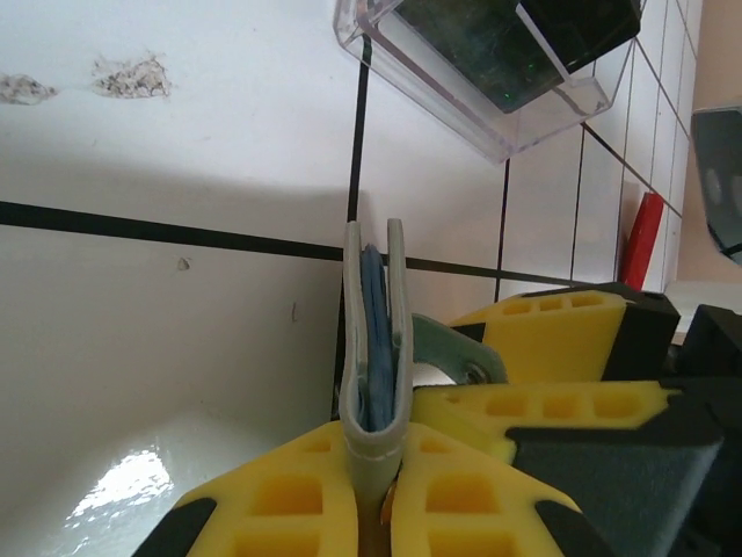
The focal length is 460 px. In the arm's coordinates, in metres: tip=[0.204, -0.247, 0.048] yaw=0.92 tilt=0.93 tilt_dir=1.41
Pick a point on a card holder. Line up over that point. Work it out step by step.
Card holder: at (377, 337)
Where the gripper would land: (259, 404)
Error right in the picture ≈ -0.004 m
Error up in the picture ≈ 0.025 m
Picture right, in the arm's axes = (cos(yaw), sin(yaw)) = (cos(0.92), sin(0.92)) = (0.606, 0.796)
Picture up, in the arm's axes = (-sin(yaw), cos(yaw)) = (-0.796, 0.606)
Move = error right · picture right + error up · picture up = -0.004 · (0.606, 0.796) + 0.025 · (-0.796, 0.606) = (-0.022, 0.012) m
Goal = tip + move = (0.204, -0.247) + (-0.022, 0.012) = (0.182, -0.235) m
Length of the move = √((-0.022)² + 0.012²) = 0.025 m
Already lined up (within 0.02 m)? 0.025 ≥ 0.02, so no
